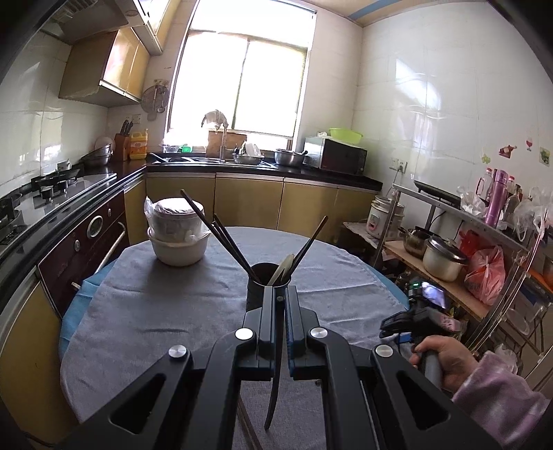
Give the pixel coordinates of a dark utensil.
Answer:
(273, 394)

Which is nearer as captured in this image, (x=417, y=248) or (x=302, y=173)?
(x=417, y=248)

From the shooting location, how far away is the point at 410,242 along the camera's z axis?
89.6 centimetres

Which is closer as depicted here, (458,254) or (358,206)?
(458,254)

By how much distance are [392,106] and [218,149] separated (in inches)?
58.98

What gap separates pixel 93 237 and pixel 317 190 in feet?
4.28

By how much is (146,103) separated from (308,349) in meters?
1.90

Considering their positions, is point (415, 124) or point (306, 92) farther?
point (306, 92)

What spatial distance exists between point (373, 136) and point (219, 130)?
131.2cm

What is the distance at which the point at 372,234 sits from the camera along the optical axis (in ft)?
4.29

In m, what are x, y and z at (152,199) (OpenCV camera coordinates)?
(-0.736, -0.226, 1.092)

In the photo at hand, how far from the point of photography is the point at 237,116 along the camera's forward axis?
1.60m

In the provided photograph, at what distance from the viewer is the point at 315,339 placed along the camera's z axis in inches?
2.89

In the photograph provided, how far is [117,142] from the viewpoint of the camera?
45.20 inches

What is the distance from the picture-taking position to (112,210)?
0.61 metres

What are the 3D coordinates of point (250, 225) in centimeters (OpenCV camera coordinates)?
(-16.9, -7.7, 137.4)

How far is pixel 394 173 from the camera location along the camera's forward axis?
1430 mm

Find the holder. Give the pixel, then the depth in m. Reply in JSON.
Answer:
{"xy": [254, 296], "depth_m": 0.380}

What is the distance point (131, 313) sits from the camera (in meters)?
0.34
